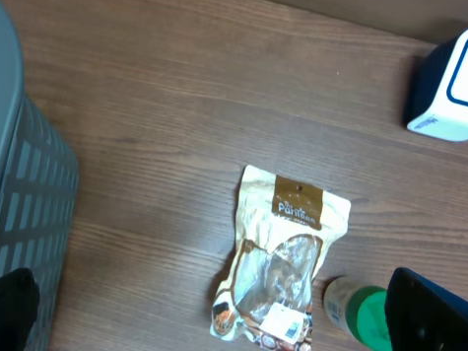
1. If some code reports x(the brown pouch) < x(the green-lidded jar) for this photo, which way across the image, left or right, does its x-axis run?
right
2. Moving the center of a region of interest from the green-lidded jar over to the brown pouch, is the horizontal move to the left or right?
left
